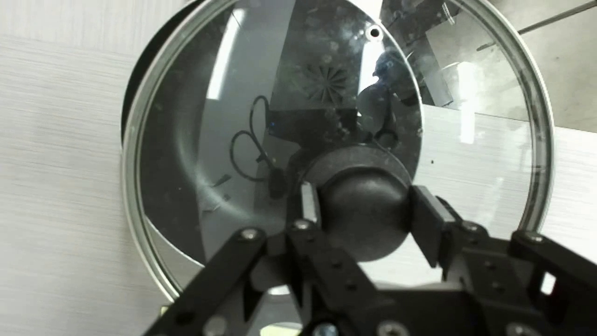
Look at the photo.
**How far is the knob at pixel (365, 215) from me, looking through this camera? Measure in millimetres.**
Maybe 155mm.

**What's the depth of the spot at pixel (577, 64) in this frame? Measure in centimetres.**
It's roughly 124.3cm from the lens.

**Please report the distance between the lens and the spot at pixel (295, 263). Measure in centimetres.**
About 11.4cm.

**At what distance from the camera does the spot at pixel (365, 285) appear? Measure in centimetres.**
The camera is 8.9cm from the spot at pixel (365, 285).

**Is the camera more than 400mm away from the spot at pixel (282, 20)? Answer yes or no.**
No

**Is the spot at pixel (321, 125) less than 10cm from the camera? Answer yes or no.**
No

